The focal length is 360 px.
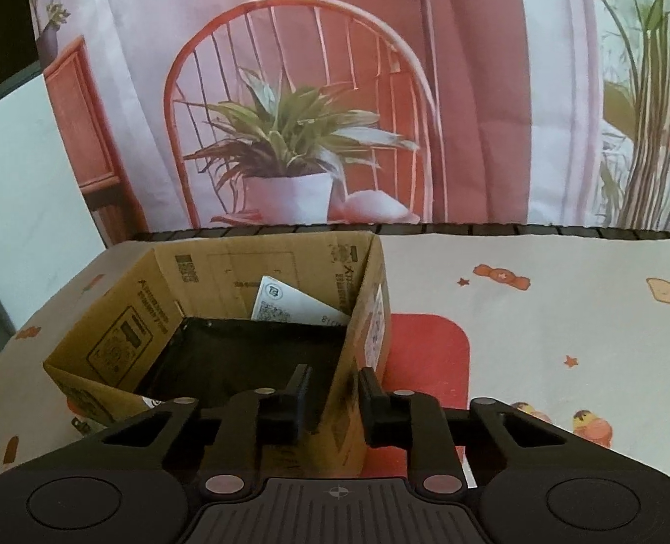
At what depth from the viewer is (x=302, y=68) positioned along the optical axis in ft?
1.359

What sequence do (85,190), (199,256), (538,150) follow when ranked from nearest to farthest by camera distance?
(199,256), (538,150), (85,190)

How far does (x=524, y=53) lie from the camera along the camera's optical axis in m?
0.320

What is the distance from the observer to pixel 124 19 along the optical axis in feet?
1.377

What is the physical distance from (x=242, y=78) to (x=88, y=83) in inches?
13.26

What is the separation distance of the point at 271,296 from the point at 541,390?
222 mm

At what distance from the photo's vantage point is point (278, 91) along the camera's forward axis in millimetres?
445

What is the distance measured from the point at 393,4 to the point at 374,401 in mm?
414

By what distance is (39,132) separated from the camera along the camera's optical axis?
0.862 meters

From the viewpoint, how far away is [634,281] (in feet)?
0.981

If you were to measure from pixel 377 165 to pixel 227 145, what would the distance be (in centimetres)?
22.4

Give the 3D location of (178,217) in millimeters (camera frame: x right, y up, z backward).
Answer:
(-285, 102, -633)

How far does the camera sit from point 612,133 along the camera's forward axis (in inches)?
13.00

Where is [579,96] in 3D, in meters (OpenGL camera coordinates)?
(0.278, 0.204, -0.323)

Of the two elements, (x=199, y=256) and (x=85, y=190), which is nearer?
(x=199, y=256)

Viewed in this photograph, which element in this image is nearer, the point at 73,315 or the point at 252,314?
the point at 252,314

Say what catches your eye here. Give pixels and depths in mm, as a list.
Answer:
- cardboard box (346, 418): 150 mm

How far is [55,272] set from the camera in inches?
43.01
